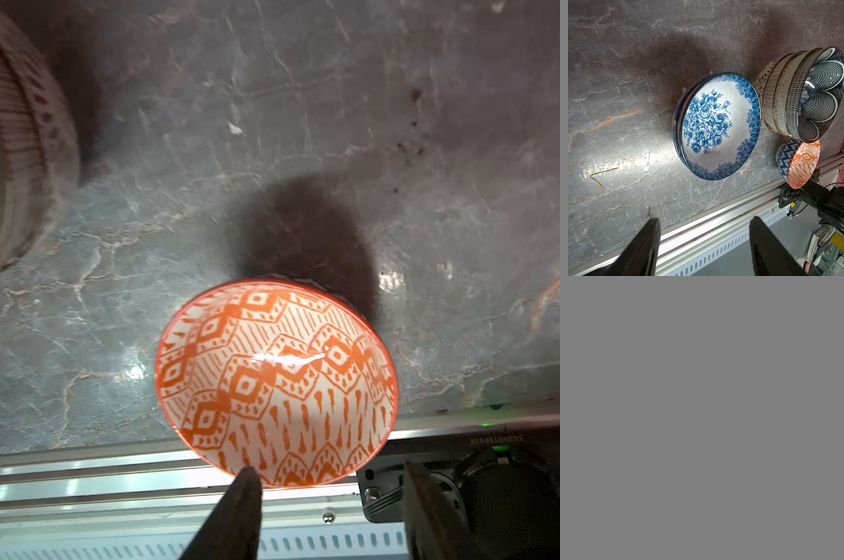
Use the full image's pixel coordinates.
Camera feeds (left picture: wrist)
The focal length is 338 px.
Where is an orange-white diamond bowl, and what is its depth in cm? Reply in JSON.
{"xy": [277, 384], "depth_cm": 21.5}
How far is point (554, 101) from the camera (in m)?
0.16
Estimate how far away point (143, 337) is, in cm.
22.4
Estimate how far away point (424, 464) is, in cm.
23.0
